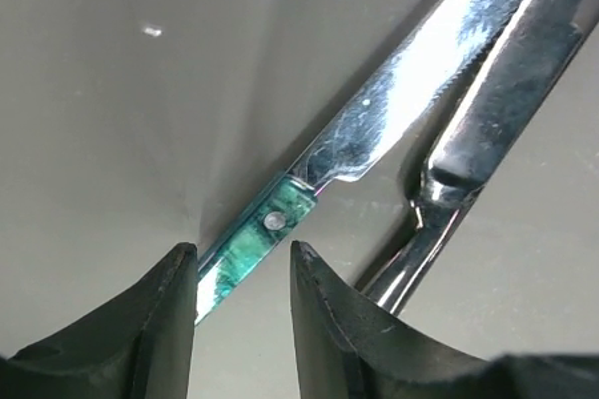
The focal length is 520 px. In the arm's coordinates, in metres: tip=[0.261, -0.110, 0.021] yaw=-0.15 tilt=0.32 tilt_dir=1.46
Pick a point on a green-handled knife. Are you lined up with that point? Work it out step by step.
Green-handled knife: at (257, 241)
Going straight down, the gripper lands at: (242, 246)
Error right in the picture: about 0.005 m
Error up in the picture: about 0.002 m
Picture right, in the arm's axes = (cos(yaw), sin(yaw)) = (cos(-0.15), sin(-0.15)) = (0.989, -0.149)
Picture up, in the arm's axes = (-sin(yaw), cos(yaw)) = (0.149, 0.989)
Move = error right * picture right + error up * picture up = 0.005 * (0.989, -0.149) + 0.002 * (0.149, 0.989) = (0.005, 0.001) m
New position = tip + move = (0.261, -0.110) + (0.005, 0.001) = (0.266, -0.109) m
Length of the move = sqrt(0.005^2 + 0.001^2) = 0.005 m
Lined up (within 0.02 m)? 0.005 < 0.02, so yes
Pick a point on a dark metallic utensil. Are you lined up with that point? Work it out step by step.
Dark metallic utensil: at (490, 93)
Going straight down, the gripper lands at: (242, 246)
Error right in the picture: about 0.062 m
Error up in the picture: about 0.047 m
Picture right, in the arm's axes = (cos(yaw), sin(yaw)) = (cos(-0.15), sin(-0.15)) = (0.989, -0.149)
Picture up, in the arm's axes = (-sin(yaw), cos(yaw)) = (0.149, 0.989)
Move = error right * picture right + error up * picture up = 0.062 * (0.989, -0.149) + 0.047 * (0.149, 0.989) = (0.068, 0.037) m
New position = tip + move = (0.261, -0.110) + (0.068, 0.037) = (0.329, -0.073) m
Length of the move = sqrt(0.068^2 + 0.037^2) = 0.077 m
Lined up (within 0.02 m)? 0.077 >= 0.02, so no
